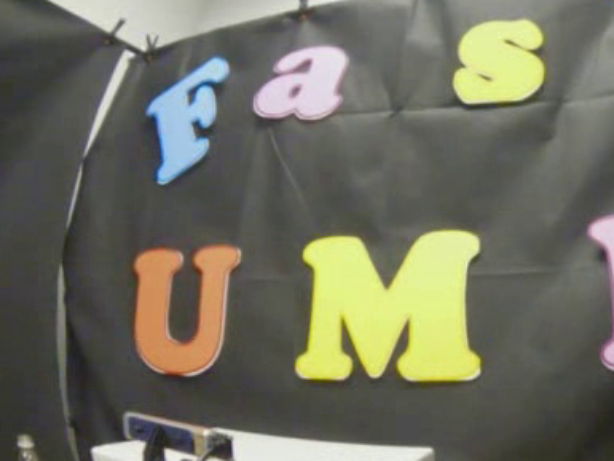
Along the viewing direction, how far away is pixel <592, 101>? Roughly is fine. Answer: ~86 cm
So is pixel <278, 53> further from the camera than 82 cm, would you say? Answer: Yes
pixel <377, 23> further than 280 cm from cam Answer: No
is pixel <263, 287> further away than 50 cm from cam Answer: Yes
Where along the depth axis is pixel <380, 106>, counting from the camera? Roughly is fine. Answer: ~109 cm
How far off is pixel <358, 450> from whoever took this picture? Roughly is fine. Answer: ~68 cm
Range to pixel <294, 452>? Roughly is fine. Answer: ~67 cm
